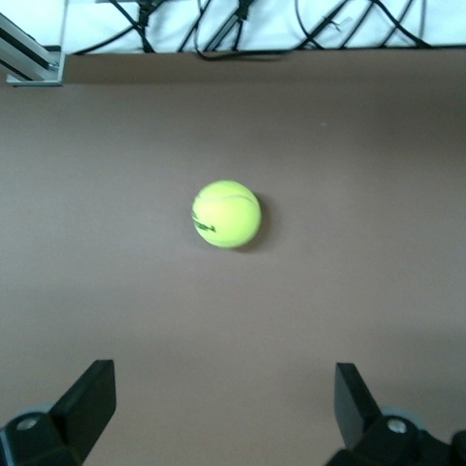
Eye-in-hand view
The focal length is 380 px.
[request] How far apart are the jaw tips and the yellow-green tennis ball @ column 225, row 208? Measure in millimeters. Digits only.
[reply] 209
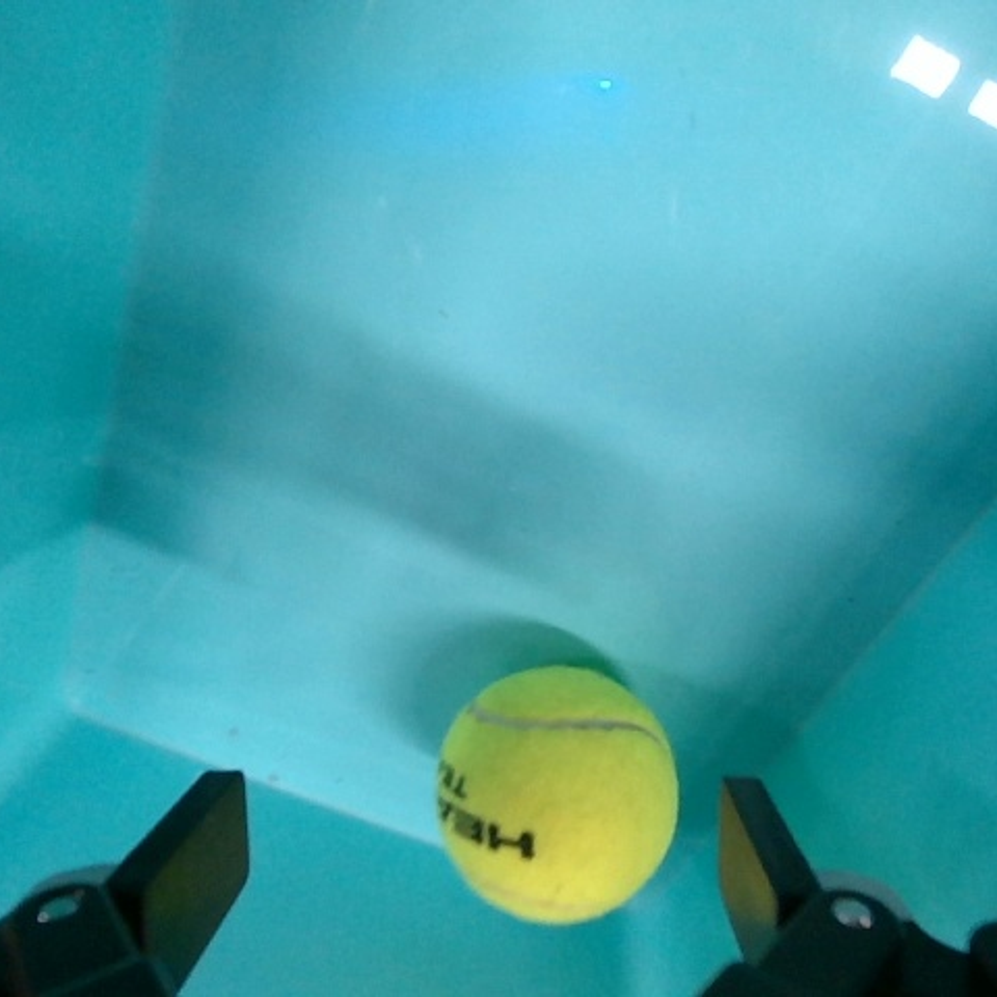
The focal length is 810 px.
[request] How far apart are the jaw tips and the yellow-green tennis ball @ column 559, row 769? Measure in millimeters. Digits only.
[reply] 28
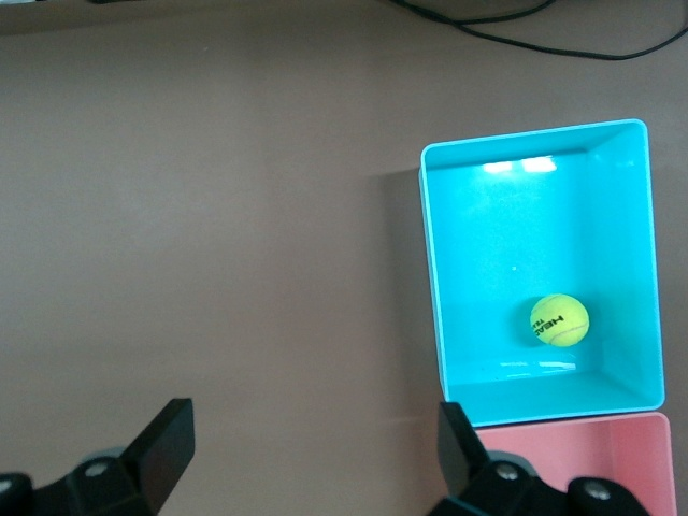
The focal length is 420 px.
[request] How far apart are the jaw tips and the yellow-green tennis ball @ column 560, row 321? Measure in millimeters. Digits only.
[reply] 422
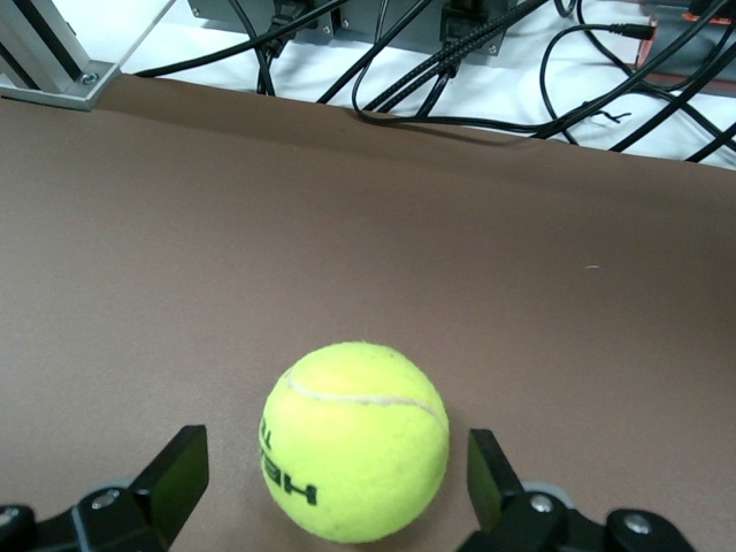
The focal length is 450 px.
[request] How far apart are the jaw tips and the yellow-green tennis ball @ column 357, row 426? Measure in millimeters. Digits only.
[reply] 36
